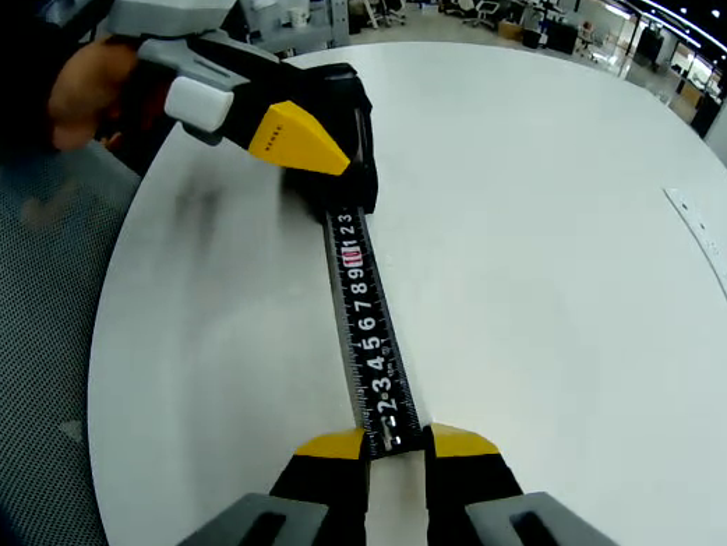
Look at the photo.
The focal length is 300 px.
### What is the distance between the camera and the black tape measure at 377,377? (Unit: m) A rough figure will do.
0.12 m from the camera.

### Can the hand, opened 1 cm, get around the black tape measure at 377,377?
nope

